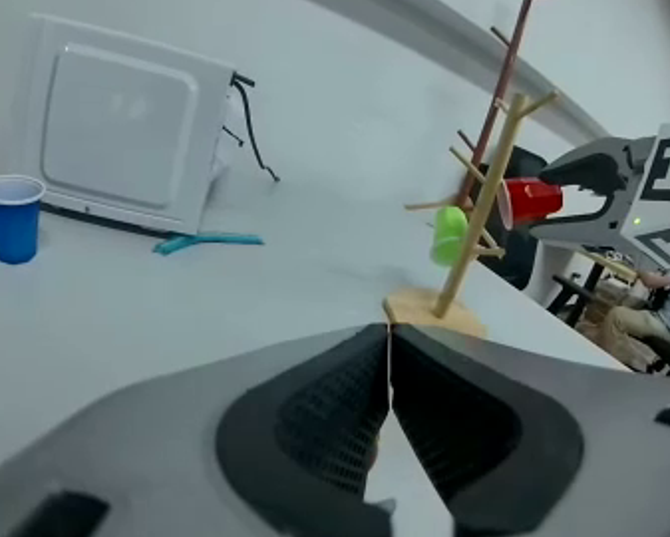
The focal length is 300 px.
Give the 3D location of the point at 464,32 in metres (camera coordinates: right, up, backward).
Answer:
(0.484, 0.885, -0.840)

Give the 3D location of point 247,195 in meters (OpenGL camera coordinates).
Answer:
(-0.207, 0.161, -0.689)

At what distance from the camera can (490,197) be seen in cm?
34.5

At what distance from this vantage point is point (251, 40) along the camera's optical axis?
29.16 inches

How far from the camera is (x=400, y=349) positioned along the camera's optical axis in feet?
0.364

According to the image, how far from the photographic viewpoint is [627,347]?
1500mm

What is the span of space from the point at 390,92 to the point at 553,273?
192.0cm

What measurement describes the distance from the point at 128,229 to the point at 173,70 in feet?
0.761

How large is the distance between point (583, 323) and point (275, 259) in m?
3.012

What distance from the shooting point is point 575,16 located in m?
0.792

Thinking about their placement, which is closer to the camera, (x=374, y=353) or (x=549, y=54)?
(x=374, y=353)

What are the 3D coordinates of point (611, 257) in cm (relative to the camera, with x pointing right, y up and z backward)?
(162.3, -5.0, -138.7)

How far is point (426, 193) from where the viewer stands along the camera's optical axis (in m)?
1.221

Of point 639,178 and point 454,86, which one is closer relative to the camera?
point 639,178

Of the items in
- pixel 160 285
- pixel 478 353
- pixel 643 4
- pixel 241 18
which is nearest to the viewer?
pixel 478 353

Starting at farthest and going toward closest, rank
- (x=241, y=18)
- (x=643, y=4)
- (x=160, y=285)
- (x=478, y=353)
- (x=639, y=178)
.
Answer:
(x=643, y=4) > (x=241, y=18) > (x=160, y=285) > (x=639, y=178) > (x=478, y=353)

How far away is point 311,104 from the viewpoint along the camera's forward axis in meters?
0.897

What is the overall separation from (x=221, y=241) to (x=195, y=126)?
18.5cm

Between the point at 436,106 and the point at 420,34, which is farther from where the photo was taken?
the point at 436,106

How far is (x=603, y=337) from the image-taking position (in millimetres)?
1530

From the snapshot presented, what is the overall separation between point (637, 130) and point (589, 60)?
966 millimetres

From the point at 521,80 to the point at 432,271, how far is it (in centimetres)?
118.5

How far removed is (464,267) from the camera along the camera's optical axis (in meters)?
0.391
